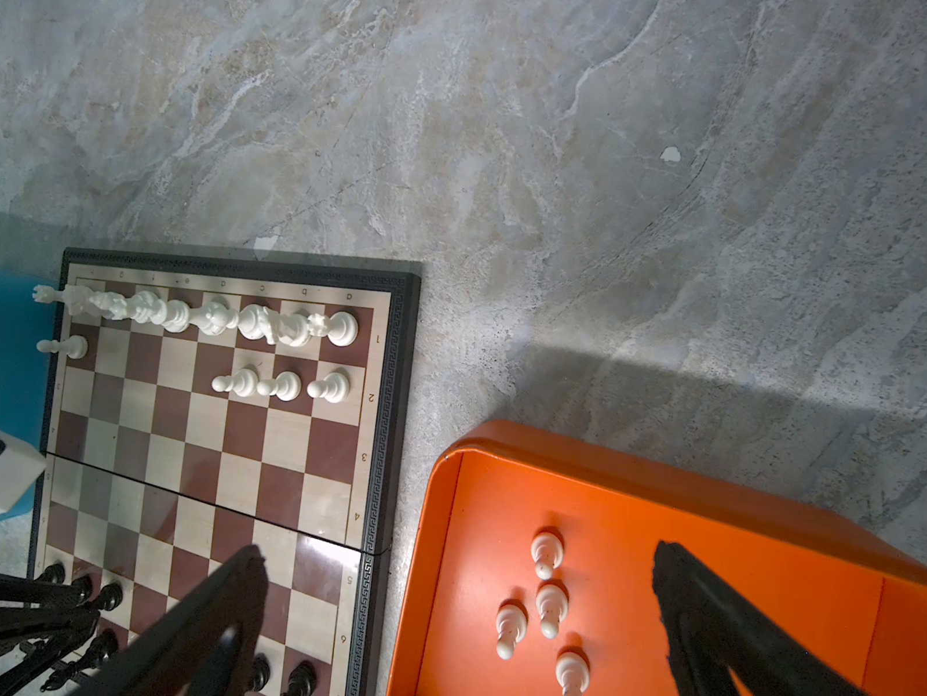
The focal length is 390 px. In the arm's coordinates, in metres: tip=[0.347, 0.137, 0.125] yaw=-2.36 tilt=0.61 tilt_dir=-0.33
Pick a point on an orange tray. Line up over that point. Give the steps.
Orange tray: at (895, 627)
Going straight down, the gripper lands at: (517, 462)
Offset right in the image: about 0.144 m
Offset up in the image: about -0.049 m
Image right, in the arm's axes = (cos(yaw), sin(yaw)) = (cos(-2.36), sin(-2.36)) = (-0.710, -0.704)
Image up, in the arm's axes = (-sin(yaw), cos(yaw)) = (0.704, -0.710)
Move = offset right * image right + offset up * image up = 0.144 * (-0.710, -0.704) + (-0.049) * (0.704, -0.710) = (-0.137, -0.067) m
Goal = tip + move = (0.347, 0.137) + (-0.137, -0.067) = (0.210, 0.070) m
Distance to move = sqrt((-0.137)^2 + (-0.067)^2) = 0.153 m
Lined up before the move (within 0.02 m)? 0.153 >= 0.02, so no
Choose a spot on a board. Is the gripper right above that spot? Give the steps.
Board: at (188, 472)
Going straight down, the gripper lands at: (517, 462)
Offset right in the image: about -0.211 m
Offset up in the image: about -0.016 m
Image right, in the arm's axes = (cos(yaw), sin(yaw)) = (cos(-2.36), sin(-2.36)) = (-0.710, -0.704)
Image up, in the arm's axes = (-sin(yaw), cos(yaw)) = (0.704, -0.710)
Move = offset right * image right + offset up * image up = -0.211 * (-0.710, -0.704) + (-0.016) * (0.704, -0.710) = (0.139, 0.160) m
Goal = tip + move = (0.347, 0.137) + (0.139, 0.160) = (0.486, 0.297) m
Distance to move = sqrt(0.139^2 + 0.160^2) = 0.212 m
Lined up (within 0.02 m)? 0.212 >= 0.02, so no
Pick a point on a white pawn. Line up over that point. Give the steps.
White pawn: at (331, 387)
Going straight down, the gripper lands at: (517, 462)
Offset right in the image: about -0.097 m
Offset up in the image: about 0.037 m
Image right, in the arm's axes = (cos(yaw), sin(yaw)) = (cos(-2.36), sin(-2.36)) = (-0.710, -0.704)
Image up, in the arm's axes = (-sin(yaw), cos(yaw)) = (0.704, -0.710)
Move = offset right * image right + offset up * image up = -0.097 * (-0.710, -0.704) + 0.037 * (0.704, -0.710) = (0.095, 0.042) m
Goal = tip + move = (0.347, 0.137) + (0.095, 0.042) = (0.442, 0.179) m
Distance to move = sqrt(0.095^2 + 0.042^2) = 0.104 m
Lined up before the move (within 0.02 m)? 0.104 >= 0.02, so no
